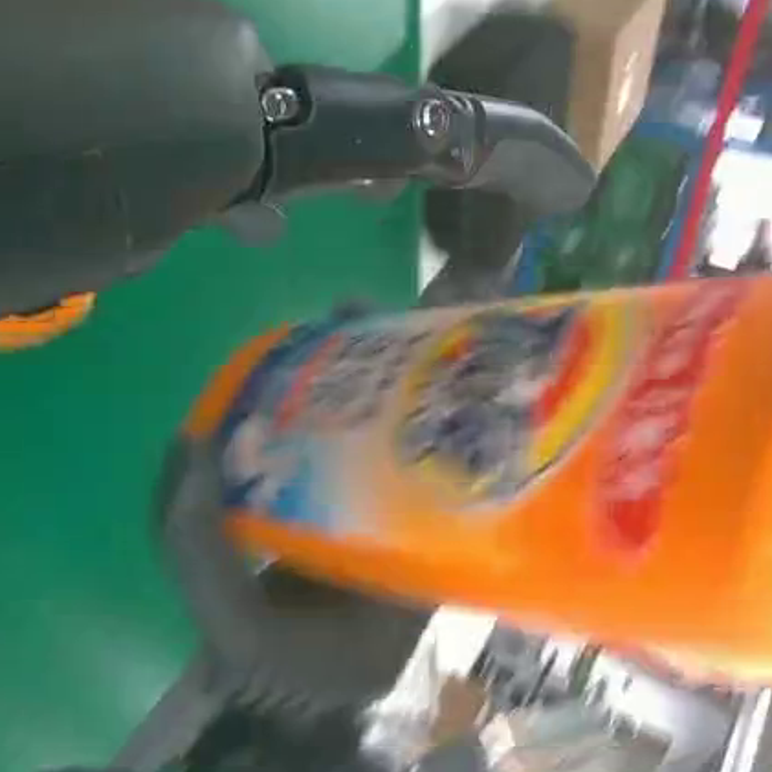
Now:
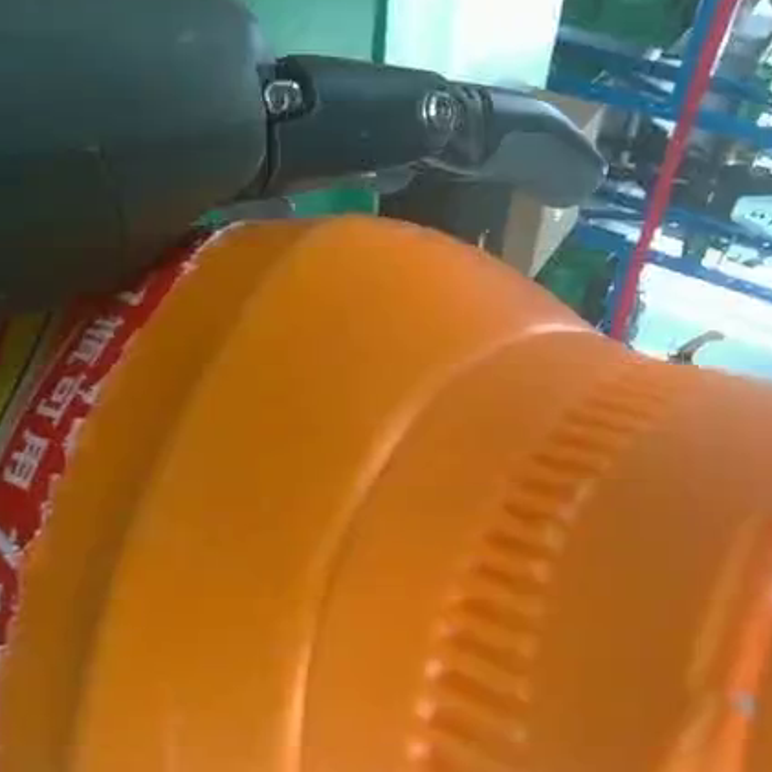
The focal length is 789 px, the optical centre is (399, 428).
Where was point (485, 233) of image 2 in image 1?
hidden
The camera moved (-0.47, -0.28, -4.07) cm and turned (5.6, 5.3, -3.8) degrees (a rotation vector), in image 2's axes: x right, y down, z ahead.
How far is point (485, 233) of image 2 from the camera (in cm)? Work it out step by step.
Match in image 1: hidden, so can't triangulate
Depth ≈ 99.1 cm
